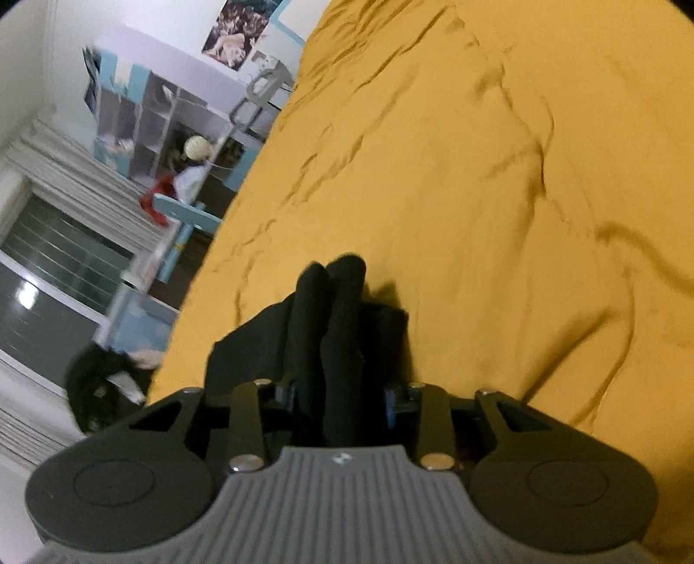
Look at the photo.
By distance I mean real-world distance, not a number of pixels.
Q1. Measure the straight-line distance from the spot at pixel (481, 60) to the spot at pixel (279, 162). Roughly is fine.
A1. 60 cm

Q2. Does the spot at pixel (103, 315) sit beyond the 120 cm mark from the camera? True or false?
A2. True

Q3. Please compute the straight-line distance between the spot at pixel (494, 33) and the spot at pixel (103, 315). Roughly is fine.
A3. 317 cm

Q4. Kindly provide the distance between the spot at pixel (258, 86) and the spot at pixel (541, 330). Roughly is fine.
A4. 183 cm

